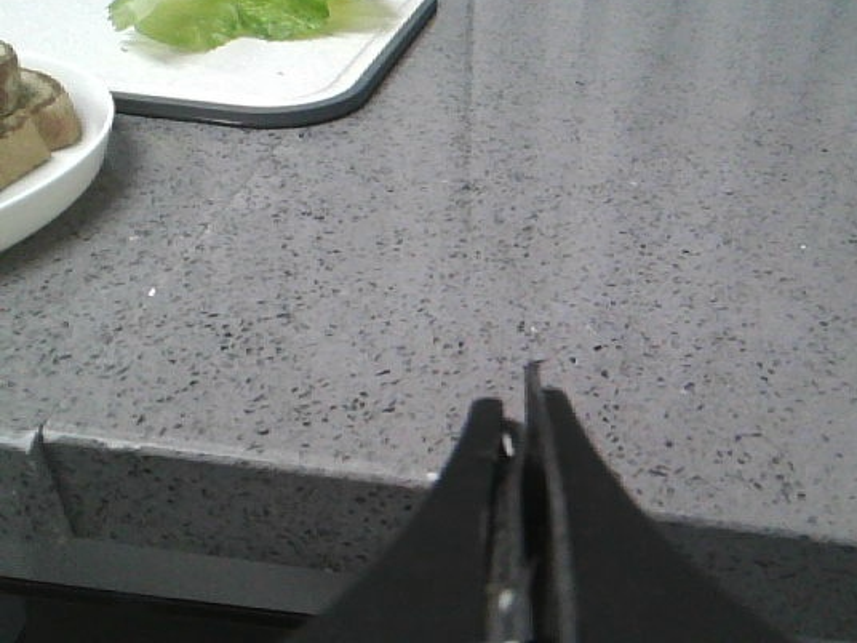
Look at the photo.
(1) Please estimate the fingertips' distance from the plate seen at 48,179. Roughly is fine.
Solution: around 21 cm
